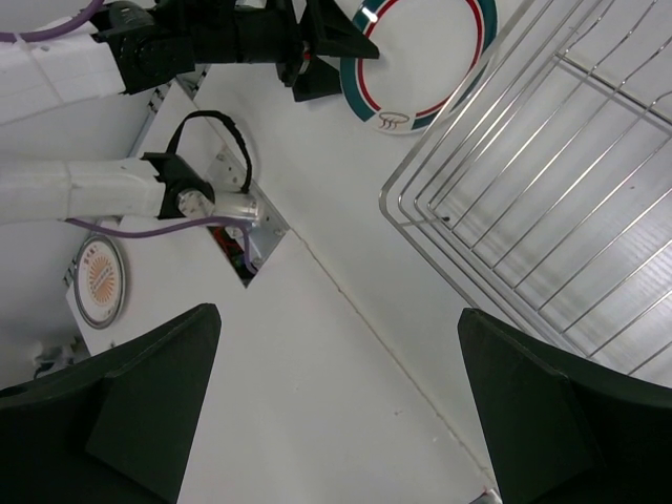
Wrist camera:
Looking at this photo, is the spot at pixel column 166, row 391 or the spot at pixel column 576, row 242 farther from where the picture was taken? the spot at pixel column 576, row 242
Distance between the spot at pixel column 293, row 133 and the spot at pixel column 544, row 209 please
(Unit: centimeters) 35.6 centimetres
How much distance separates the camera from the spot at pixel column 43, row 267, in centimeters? 96.2 centimetres
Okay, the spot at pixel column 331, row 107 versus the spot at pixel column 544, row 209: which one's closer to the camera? the spot at pixel column 544, row 209
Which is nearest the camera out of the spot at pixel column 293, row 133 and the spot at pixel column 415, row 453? the spot at pixel column 415, row 453
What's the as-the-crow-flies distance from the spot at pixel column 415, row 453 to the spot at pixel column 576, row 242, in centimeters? 30.1 centimetres
